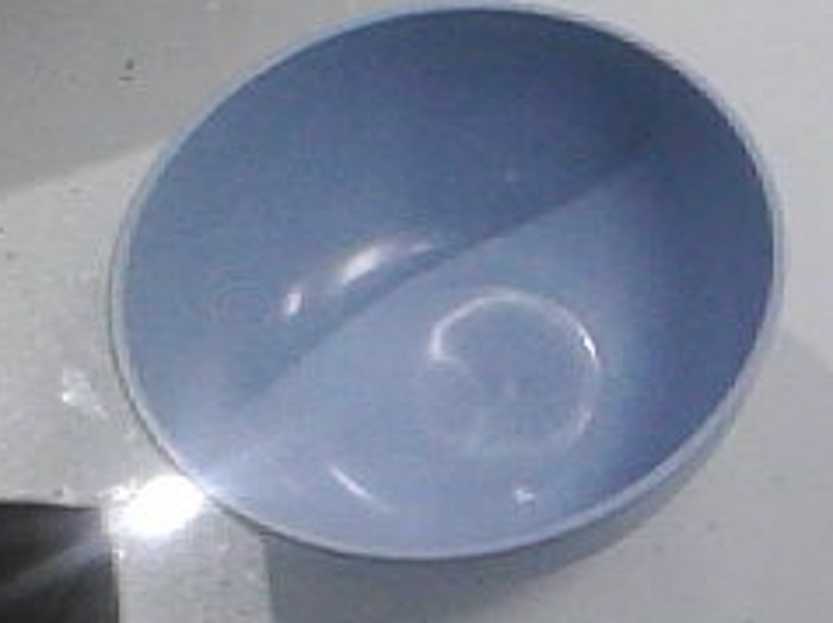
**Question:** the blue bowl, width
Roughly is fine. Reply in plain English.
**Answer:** It measures about 13 cm.

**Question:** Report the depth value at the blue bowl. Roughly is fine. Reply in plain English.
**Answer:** Somewhere near 39 cm.

